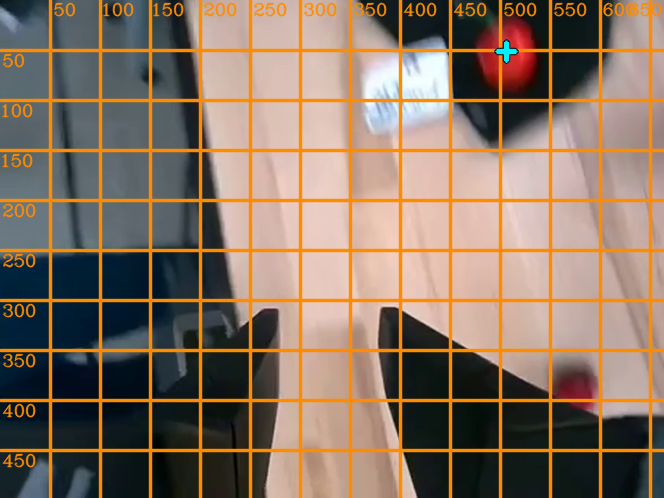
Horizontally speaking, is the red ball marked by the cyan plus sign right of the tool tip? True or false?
true
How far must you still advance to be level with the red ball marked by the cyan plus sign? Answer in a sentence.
Counting only the direction the gripper points, the red ball marked by the cyan plus sign is ahead of the jaw tips by 12.6 cm.
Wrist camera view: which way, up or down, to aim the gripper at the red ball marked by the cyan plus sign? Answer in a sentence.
In my own camera frame, to point at the red ball marked by the cyan plus sign I have to go up.
